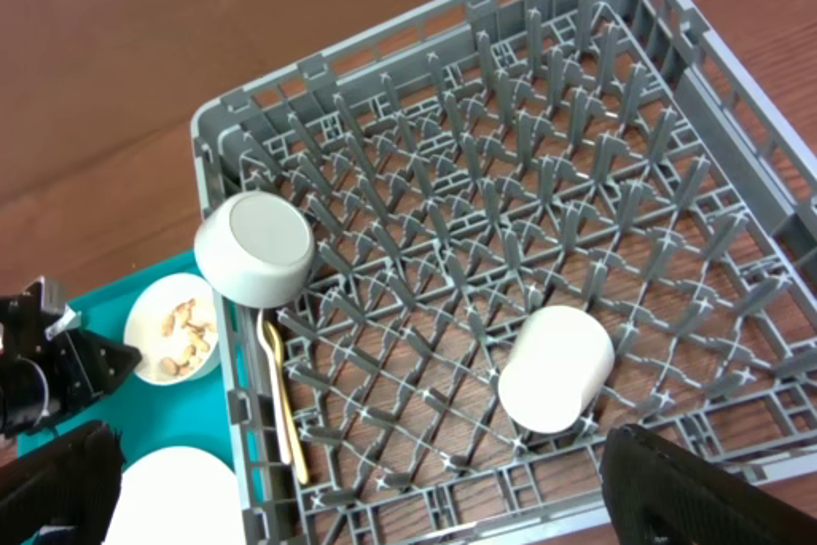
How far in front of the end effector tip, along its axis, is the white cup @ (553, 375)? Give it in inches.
8.4
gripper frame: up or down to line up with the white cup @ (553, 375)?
down
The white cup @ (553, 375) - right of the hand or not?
Yes
